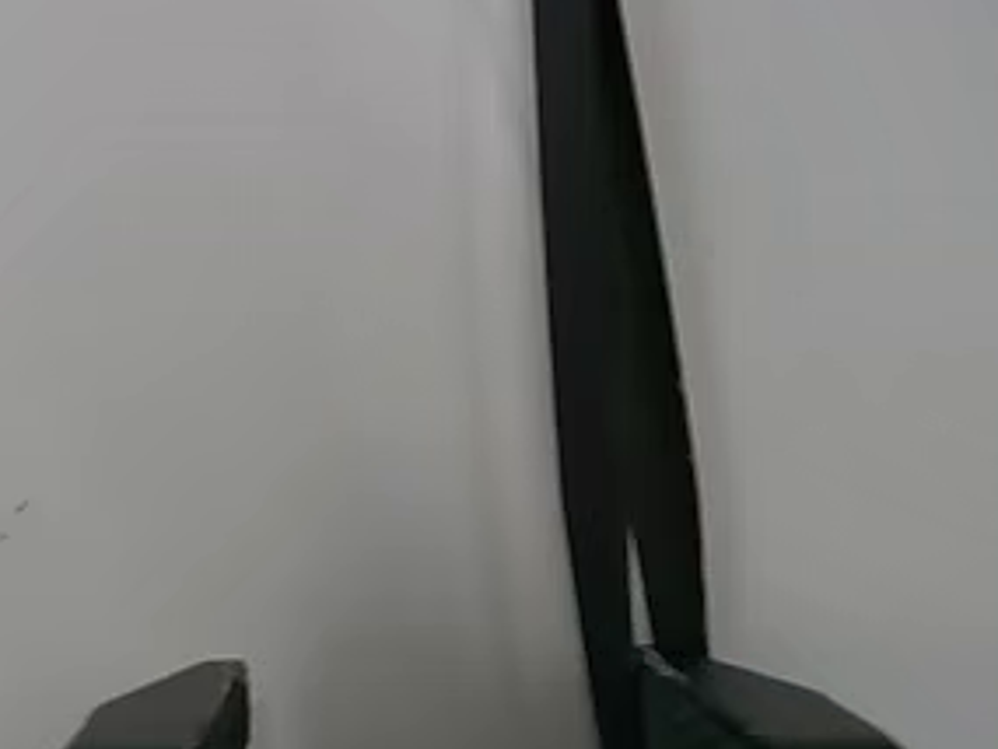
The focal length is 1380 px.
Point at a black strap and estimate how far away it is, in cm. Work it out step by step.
Location: (621, 411)
Edges: (550, 344), (668, 332)
Apparent size = √((668 - 550)² + (344 - 332)²) = 119 px
Physical size ≈ 1.0 cm
Distance from the camera = focal length × physical size / apparent size = 1380 × 1.0 / 119 = 11.6 cm
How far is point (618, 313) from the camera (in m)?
0.118
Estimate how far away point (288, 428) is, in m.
0.125
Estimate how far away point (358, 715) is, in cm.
11.3
